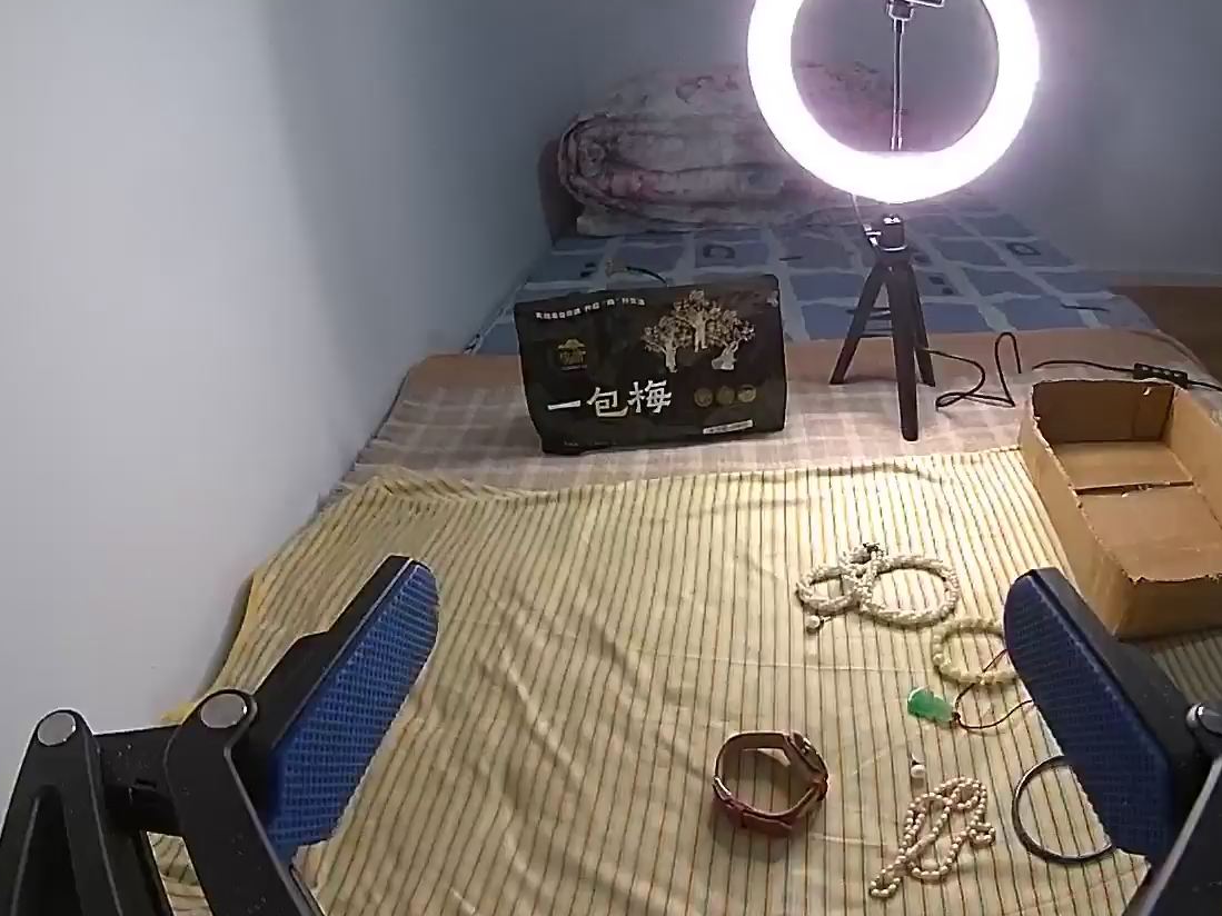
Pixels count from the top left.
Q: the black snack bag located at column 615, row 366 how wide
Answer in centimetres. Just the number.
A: 14.3
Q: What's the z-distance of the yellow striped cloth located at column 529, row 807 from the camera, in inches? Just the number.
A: 12.0
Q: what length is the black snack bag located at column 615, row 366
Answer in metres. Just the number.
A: 0.233
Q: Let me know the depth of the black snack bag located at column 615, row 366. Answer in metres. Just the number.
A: 0.604
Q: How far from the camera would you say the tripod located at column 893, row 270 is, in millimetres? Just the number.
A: 616
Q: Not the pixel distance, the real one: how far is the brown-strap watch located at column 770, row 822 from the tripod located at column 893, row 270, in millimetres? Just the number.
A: 478
